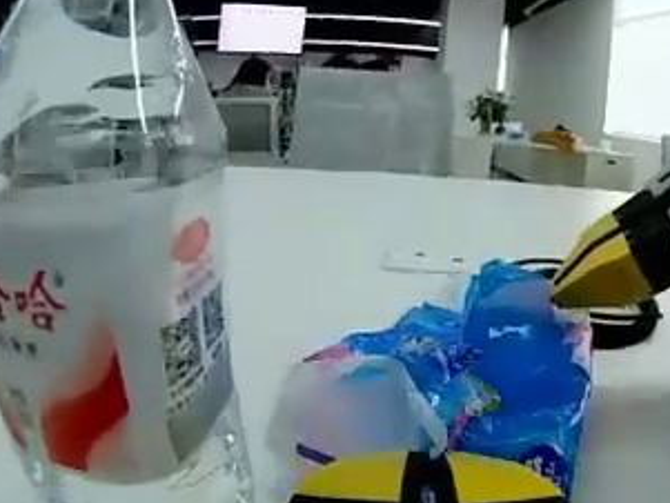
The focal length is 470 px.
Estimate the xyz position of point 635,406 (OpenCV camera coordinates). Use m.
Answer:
(0.146, 0.080, 0.191)

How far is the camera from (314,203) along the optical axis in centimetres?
63.3

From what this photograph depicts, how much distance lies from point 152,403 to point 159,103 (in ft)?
0.166

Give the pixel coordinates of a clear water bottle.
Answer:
(110, 248)

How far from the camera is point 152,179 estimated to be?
71 millimetres

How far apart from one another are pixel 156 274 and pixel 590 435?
0.627 feet

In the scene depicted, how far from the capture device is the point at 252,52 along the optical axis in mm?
3267

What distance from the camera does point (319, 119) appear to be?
4.286 feet

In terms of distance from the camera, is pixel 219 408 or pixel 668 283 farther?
pixel 668 283

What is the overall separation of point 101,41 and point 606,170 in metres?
3.551

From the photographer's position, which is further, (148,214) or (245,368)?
(245,368)

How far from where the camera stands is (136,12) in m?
0.069

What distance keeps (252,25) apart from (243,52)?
22.3 centimetres

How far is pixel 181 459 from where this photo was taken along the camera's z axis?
0.084m

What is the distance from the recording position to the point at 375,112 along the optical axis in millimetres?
1297

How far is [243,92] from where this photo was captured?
267.2 centimetres

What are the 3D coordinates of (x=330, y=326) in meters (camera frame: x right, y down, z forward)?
(-0.003, 0.046, 0.289)

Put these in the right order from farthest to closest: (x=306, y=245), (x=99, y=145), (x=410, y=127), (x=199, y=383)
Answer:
(x=410, y=127)
(x=306, y=245)
(x=199, y=383)
(x=99, y=145)
